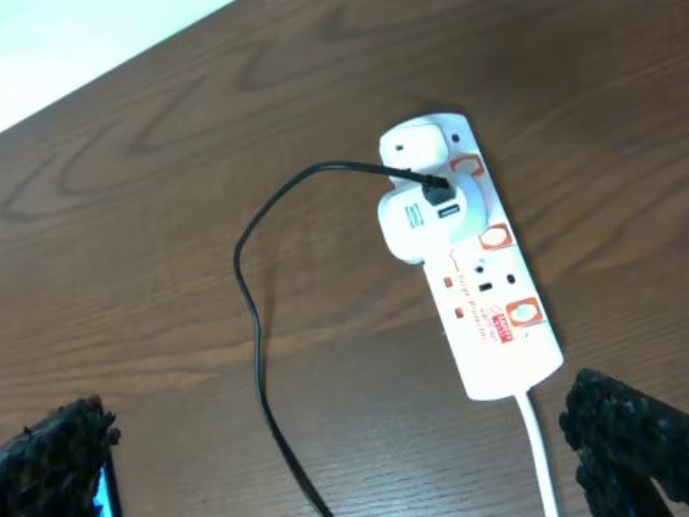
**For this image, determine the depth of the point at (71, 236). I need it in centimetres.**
around 48 cm

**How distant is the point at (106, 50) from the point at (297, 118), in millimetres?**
around 240 mm

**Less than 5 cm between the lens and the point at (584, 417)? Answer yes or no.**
no

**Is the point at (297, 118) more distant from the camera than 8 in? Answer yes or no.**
yes

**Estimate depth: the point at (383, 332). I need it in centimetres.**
around 36 cm

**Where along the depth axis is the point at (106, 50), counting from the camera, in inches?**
around 19 in

